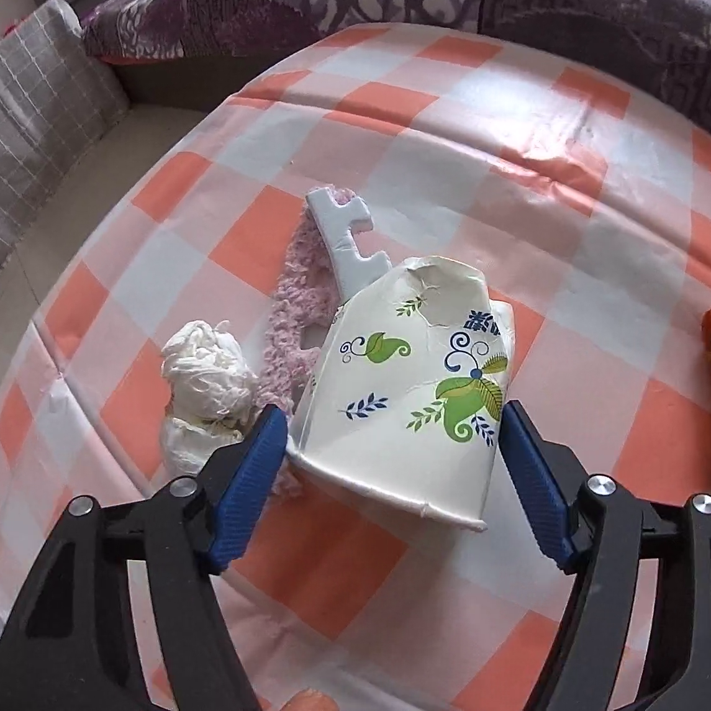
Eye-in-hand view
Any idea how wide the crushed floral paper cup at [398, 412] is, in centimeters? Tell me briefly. Roughly 6.0 cm.
